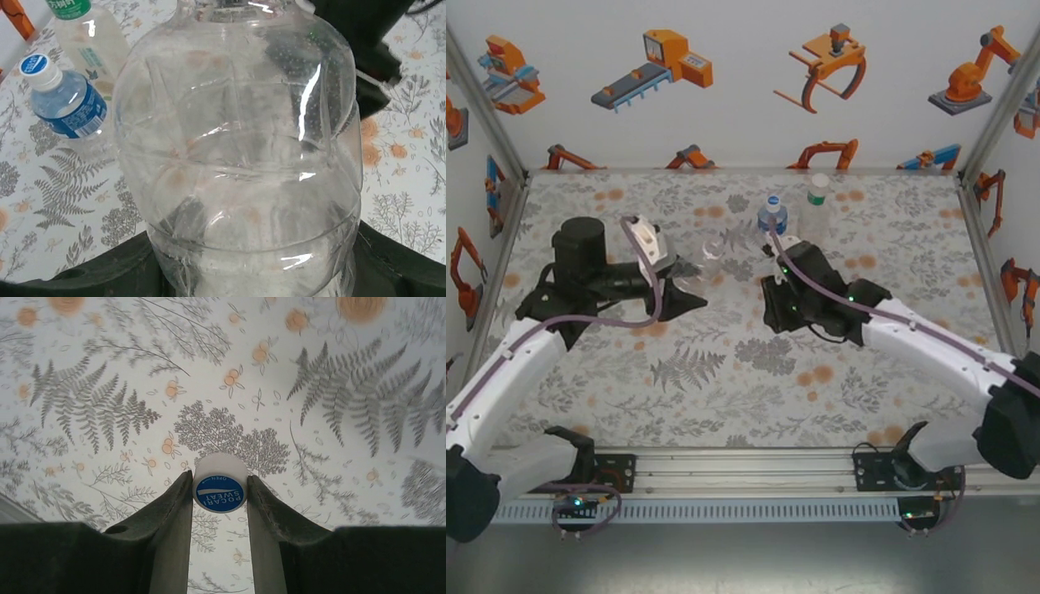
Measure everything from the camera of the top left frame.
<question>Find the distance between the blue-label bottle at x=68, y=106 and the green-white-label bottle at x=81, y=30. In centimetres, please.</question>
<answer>It comes to 9.5 cm.</answer>
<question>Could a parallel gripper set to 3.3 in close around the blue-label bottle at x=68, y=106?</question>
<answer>yes</answer>
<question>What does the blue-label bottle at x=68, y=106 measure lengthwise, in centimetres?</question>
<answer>About 14.2 cm, I think.</answer>
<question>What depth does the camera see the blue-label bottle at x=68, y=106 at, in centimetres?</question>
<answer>36.1 cm, roughly.</answer>
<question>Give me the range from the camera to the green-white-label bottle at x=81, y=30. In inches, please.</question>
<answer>That's 15.3 in.</answer>
